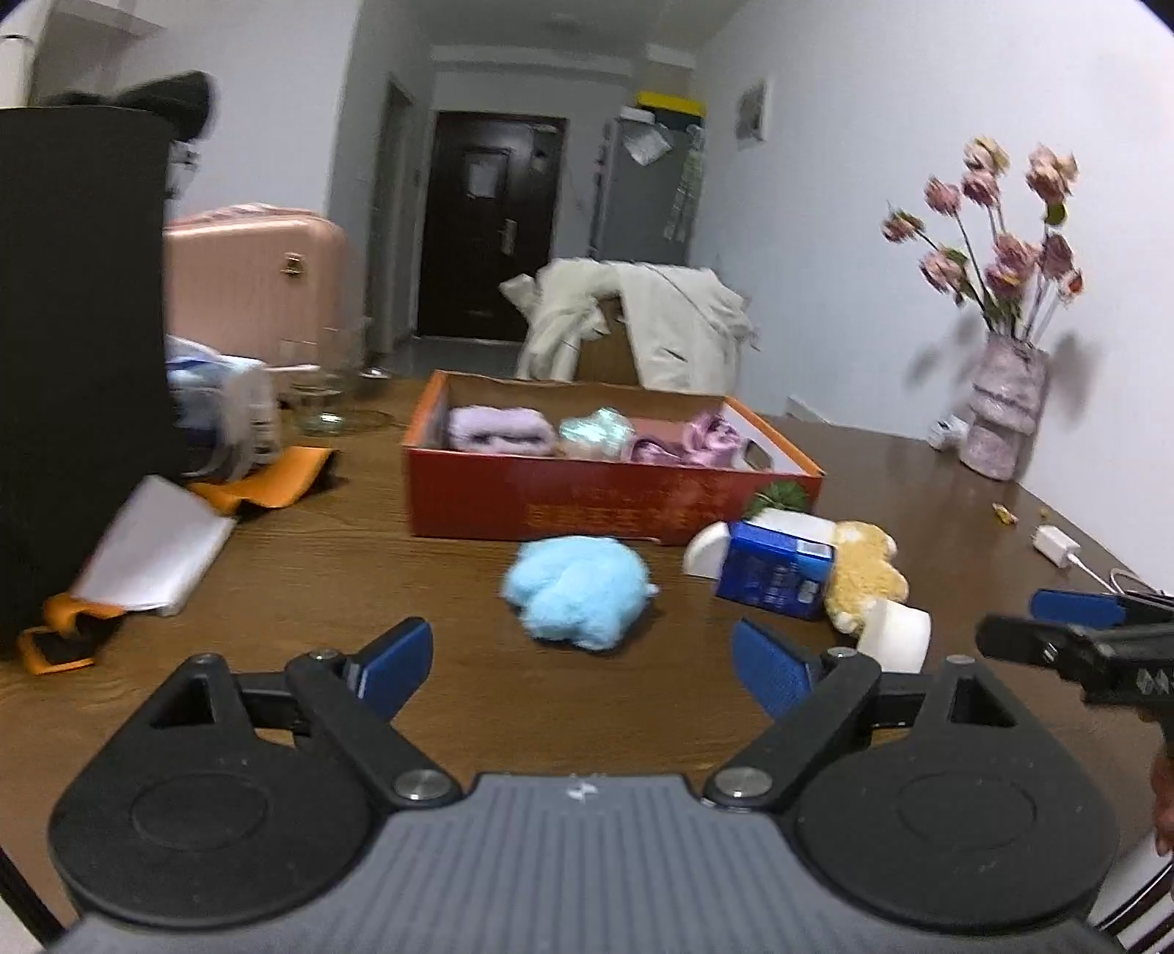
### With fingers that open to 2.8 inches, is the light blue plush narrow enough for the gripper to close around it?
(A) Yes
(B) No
B

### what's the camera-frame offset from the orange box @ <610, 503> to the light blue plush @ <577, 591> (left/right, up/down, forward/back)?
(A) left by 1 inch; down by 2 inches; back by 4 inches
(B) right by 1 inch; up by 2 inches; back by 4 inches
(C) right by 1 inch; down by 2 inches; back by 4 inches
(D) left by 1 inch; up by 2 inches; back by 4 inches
A

